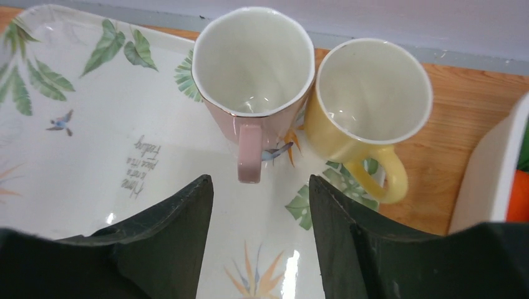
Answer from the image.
**If the image centre were the origin and the x-axis pointed right, would the leaf-printed tray near (111,135)'s x value be positive or negative?**
negative

**Swiping the mug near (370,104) toward the gripper: right or left, from the camera's view?**
left

